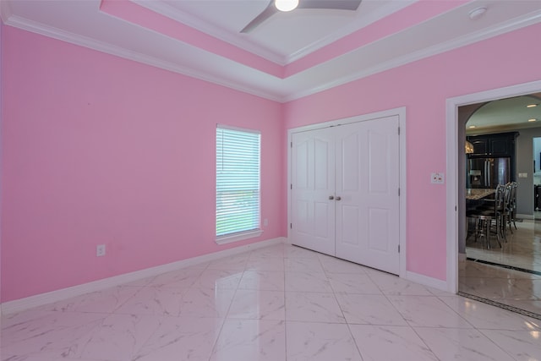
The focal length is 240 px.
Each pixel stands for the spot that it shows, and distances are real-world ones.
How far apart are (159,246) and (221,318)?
1.47 meters

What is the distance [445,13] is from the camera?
211 centimetres

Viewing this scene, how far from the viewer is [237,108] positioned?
3926mm

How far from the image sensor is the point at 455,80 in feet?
8.50

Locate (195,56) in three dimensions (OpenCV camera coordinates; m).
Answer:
(-0.92, -1.53, 2.93)

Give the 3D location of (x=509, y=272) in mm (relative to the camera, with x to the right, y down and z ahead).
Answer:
(3142, 1212, 3131)

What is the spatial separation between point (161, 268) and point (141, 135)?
1.74 metres

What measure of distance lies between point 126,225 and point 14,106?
154 cm

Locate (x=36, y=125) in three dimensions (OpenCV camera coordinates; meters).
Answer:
(-2.30, -0.54, 2.34)

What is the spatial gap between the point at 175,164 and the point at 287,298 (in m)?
2.22

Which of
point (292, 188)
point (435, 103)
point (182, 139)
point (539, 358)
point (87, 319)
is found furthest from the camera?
point (292, 188)

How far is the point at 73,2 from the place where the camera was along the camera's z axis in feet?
6.71

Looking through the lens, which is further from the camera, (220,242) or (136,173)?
(220,242)

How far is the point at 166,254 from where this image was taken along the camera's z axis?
3.19m

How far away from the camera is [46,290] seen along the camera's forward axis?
2.39 meters

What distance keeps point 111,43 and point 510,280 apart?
17.9ft

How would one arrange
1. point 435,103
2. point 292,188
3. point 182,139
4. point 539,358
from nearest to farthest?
1. point 539,358
2. point 435,103
3. point 182,139
4. point 292,188

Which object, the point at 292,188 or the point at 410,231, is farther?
the point at 292,188

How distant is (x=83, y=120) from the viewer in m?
2.59

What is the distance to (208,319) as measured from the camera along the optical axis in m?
2.11

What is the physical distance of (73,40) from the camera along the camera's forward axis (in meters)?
2.50

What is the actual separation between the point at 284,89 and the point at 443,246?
3183 mm

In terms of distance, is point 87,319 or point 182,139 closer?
point 87,319
